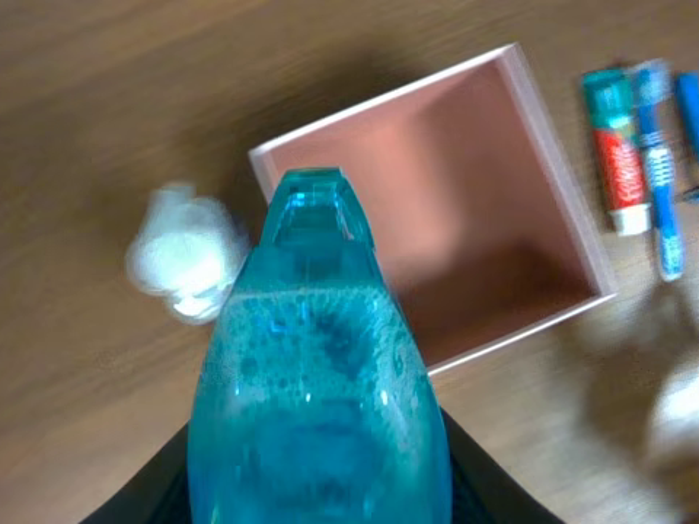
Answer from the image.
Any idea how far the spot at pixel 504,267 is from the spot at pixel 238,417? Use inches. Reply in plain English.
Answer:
The spot at pixel 238,417 lies at a distance from the spot at pixel 504,267 of about 15.4 in.
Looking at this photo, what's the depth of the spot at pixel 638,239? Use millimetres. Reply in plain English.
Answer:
The depth of the spot at pixel 638,239 is 432 mm.
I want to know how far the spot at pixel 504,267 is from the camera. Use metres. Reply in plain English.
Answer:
Relative to the camera, the spot at pixel 504,267 sits at a depth of 0.424 m.
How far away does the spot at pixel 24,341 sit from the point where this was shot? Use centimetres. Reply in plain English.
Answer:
In camera coordinates, the spot at pixel 24,341 has a depth of 40.8 cm.
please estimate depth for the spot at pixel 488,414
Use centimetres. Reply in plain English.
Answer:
The spot at pixel 488,414 is at a depth of 42.3 cm.
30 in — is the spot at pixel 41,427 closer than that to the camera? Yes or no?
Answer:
Yes.
